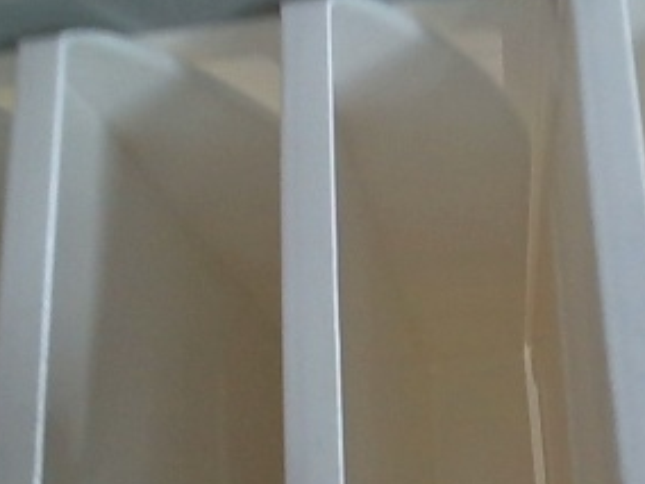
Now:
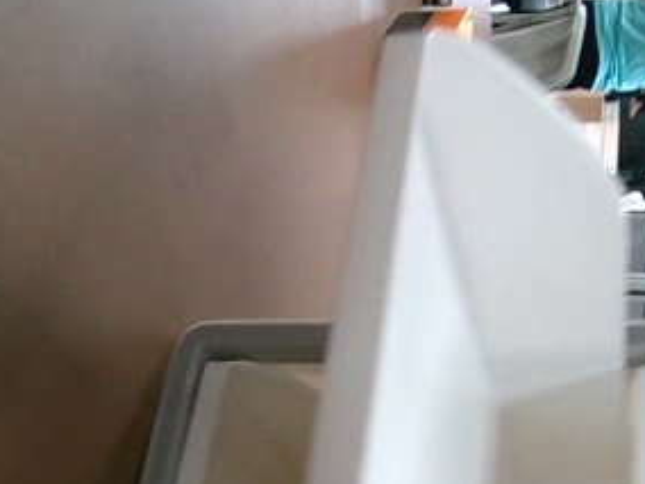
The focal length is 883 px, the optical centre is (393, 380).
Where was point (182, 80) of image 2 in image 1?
out of view
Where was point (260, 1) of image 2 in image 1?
out of view
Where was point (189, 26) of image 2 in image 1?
out of view
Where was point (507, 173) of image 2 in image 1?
out of view
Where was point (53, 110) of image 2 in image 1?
out of view
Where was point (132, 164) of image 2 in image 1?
out of view
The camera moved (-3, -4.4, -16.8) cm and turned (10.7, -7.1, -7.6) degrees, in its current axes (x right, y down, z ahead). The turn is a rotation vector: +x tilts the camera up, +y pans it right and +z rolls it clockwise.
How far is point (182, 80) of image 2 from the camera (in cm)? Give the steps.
Match in image 1: out of view, so can't triangulate
Depth by eye ≈ 41.2 cm
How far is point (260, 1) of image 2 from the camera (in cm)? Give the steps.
Match in image 1: out of view, so can't triangulate
Depth by eye ≈ 49.7 cm
